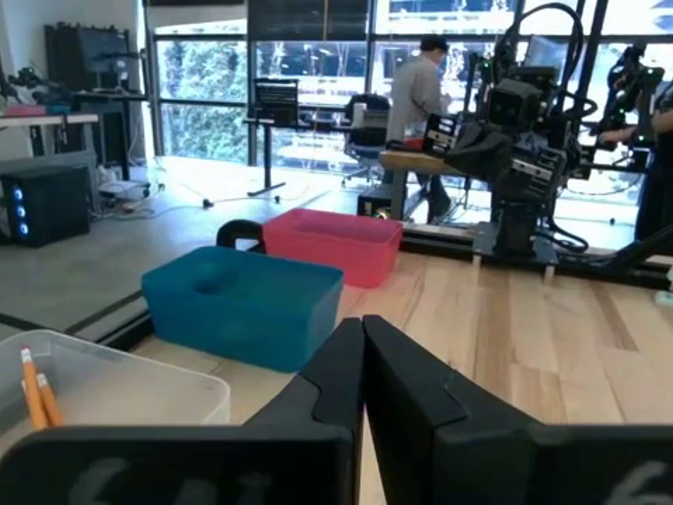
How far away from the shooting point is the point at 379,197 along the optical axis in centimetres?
266.3

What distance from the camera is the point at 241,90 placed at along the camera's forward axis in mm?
4239

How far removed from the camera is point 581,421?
0.383 meters

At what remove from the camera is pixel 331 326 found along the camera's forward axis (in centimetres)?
48.6

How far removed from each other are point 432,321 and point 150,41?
470.9 cm

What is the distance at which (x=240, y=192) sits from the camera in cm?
409.7

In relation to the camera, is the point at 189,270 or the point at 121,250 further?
the point at 121,250

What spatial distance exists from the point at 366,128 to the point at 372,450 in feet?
11.851

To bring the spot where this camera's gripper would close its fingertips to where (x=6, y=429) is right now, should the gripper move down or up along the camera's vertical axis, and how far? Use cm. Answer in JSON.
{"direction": "down", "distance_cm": 11.1}

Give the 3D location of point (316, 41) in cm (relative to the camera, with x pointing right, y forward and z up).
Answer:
(-17.7, 386.0, 179.2)

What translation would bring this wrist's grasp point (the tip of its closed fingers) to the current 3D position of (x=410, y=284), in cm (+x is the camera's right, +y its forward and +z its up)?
(9.7, 53.3, -2.4)

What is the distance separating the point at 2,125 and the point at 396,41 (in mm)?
2872

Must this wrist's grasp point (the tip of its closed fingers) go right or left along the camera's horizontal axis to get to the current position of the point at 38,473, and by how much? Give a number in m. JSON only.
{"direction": "left", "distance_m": 0.029}

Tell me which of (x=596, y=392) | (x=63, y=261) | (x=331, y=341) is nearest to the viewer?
(x=331, y=341)

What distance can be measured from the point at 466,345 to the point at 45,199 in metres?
3.146

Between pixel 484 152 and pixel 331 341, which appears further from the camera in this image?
pixel 484 152

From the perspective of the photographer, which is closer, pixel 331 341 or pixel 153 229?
pixel 331 341

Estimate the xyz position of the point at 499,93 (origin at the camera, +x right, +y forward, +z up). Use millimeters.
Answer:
(196, 554, 191)

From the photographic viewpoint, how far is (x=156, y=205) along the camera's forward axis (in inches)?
153.50

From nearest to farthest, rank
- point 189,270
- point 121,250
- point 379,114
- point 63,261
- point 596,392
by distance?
point 596,392 → point 189,270 → point 63,261 → point 121,250 → point 379,114

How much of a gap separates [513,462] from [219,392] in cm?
28.2

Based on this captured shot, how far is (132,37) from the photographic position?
403.0 centimetres

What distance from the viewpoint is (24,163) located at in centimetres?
295.5

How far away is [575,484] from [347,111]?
13.261 feet

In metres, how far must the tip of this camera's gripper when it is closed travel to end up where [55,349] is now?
0.323

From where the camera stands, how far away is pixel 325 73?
12.843ft

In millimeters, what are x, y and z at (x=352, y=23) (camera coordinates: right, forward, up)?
(128, 3736, 1879)
